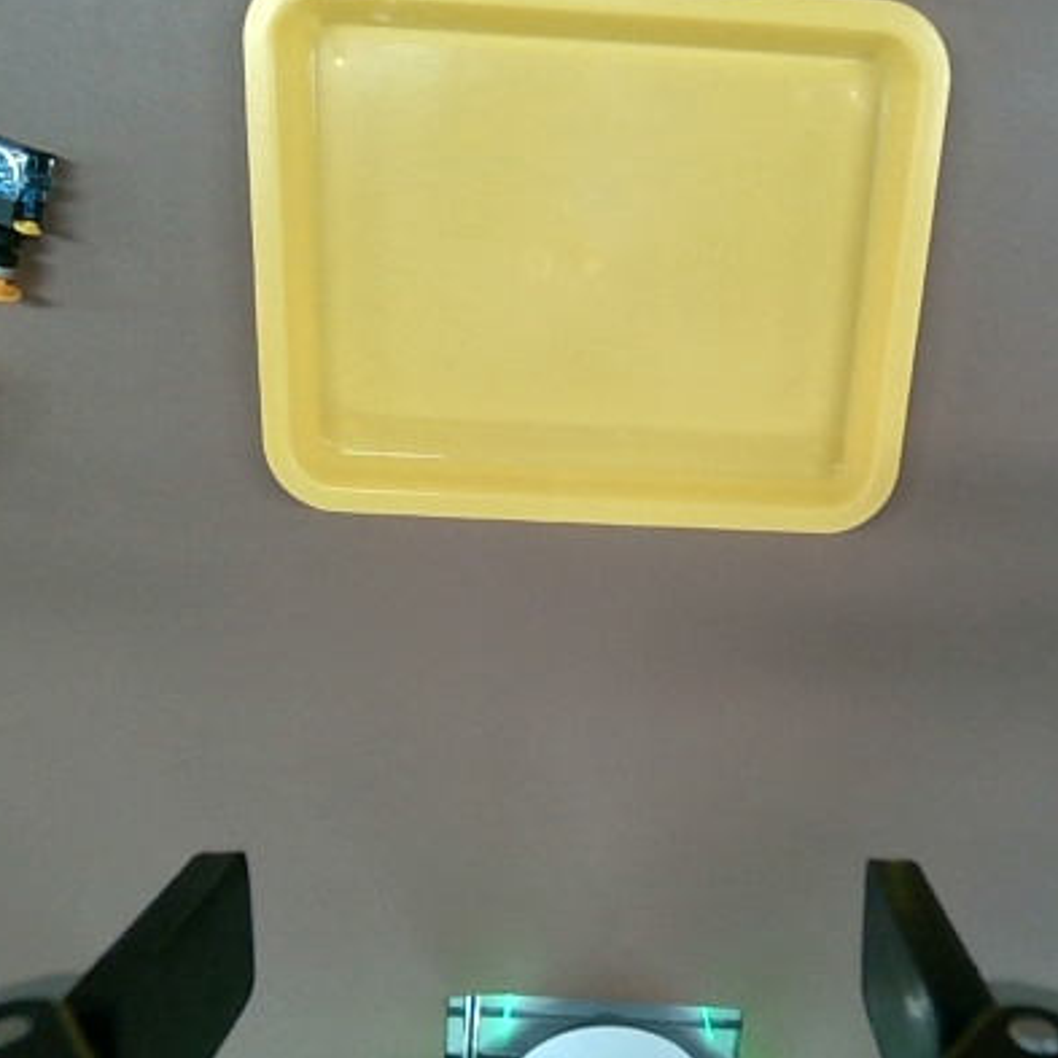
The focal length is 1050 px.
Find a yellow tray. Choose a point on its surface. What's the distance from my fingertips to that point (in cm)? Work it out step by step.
Where the fingertips would meet: at (570, 884), depth ≈ 16.4 cm
Yellow tray: at (593, 232), depth ≈ 53.7 cm
Ahead = object depth - fingertip depth = 53.7 - 16.4 = 37.3 cm
Right of the fingertips ≈ -1.3 cm
Down from the fingertips ≈ -20.0 cm
Total distance = sqrt(ahead^2 + right^2 + down^2) = sqrt(37.3^2 + (-1.3)^2 + (-20.0)^2) = 42.3 cm
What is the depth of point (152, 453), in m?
0.56
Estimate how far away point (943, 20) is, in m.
0.51
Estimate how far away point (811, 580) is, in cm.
59.8
